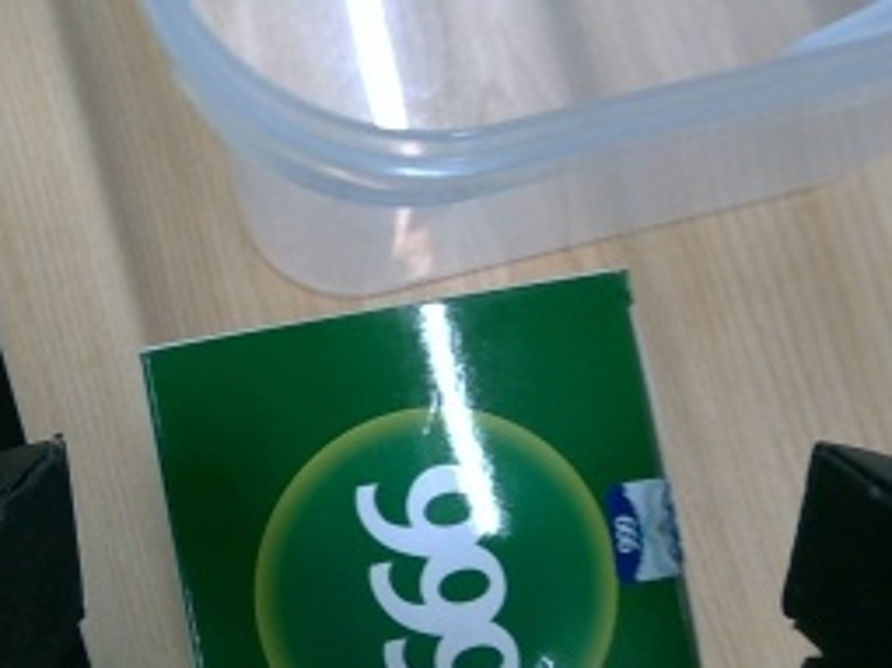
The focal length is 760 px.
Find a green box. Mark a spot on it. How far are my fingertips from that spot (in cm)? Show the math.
Where the fingertips would meet: pixel (422, 477), depth: about 11.2 cm
Green box: pixel (421, 519), depth: about 11.2 cm
Ahead = object depth - fingertip depth = 11.2 - 11.2 = 0.0 cm
Right of the fingertips: about 0.0 cm
Down from the fingertips: about 0.6 cm
Straight-line distance = sqrt(ahead^2 + right^2 + down^2) = sqrt(0.0^2 + 0.0^2 + 0.6^2) = 0.6 cm
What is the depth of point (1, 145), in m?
0.183
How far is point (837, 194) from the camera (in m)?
0.201
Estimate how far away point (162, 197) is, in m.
0.186
